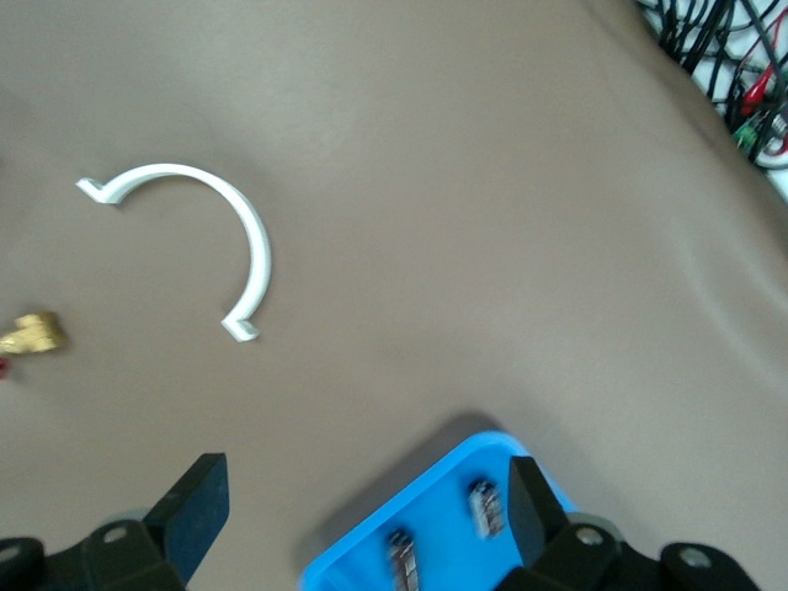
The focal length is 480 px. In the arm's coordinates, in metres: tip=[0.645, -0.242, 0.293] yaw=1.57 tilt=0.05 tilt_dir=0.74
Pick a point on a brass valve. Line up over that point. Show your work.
Brass valve: pixel (31, 333)
Where the gripper would land: (376, 326)
Gap right in the picture ≈ -0.312 m
Gap up in the picture ≈ 0.007 m
Picture right, in the arm's axes = (cos(yaw), sin(yaw)) = (cos(1.57), sin(1.57)) = (0.001, 1.000)
Picture up, in the arm's axes = (-sin(yaw), cos(yaw)) = (-1.000, 0.001)
Move = gap right × picture right + gap up × picture up = -0.312 × (0.001, 1.000) + 0.007 × (-1.000, 0.001) = (-0.007, -0.312) m
Goal = tip + move = (0.645, -0.242) + (-0.007, -0.312) = (0.638, -0.554) m
Length of the move = √((-0.007)² + (-0.312)²) = 0.312 m
Lined up before the move (within 0.02 m)? 0.312 ≥ 0.02, so no
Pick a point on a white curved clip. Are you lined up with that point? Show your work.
White curved clip: pixel (256, 235)
Where the gripper would land: (376, 326)
Gap right in the picture ≈ -0.102 m
Gap up in the picture ≈ 0.089 m
Picture right, in the arm's axes = (cos(yaw), sin(yaw)) = (cos(1.57), sin(1.57)) = (0.001, 1.000)
Picture up, in the arm's axes = (-sin(yaw), cos(yaw)) = (-1.000, 0.001)
Move = gap right × picture right + gap up × picture up = -0.102 × (0.001, 1.000) + 0.089 × (-1.000, 0.001) = (-0.089, -0.102) m
Goal = tip + move = (0.645, -0.242) + (-0.089, -0.102) = (0.556, -0.344) m
Length of the move = √((-0.089)² + (-0.102)²) = 0.135 m
Lined up (within 0.02 m)? 0.135 ≥ 0.02, so no
